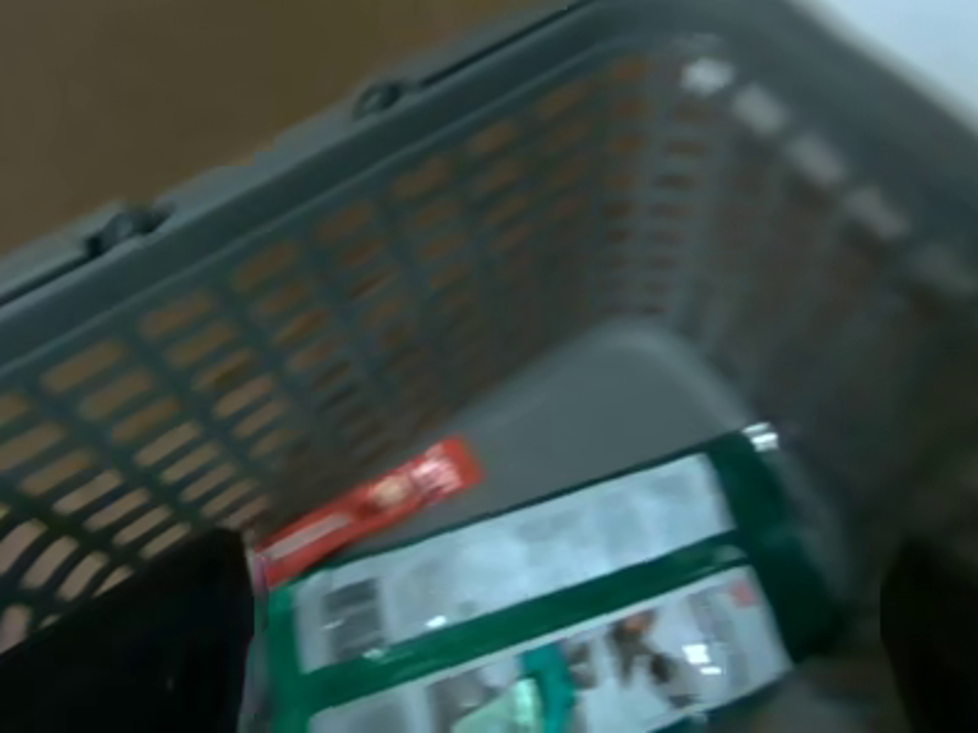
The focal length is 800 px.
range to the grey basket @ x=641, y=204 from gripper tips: 35.9 cm
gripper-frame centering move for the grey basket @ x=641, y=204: right: 3.8 cm, down: 7.8 cm
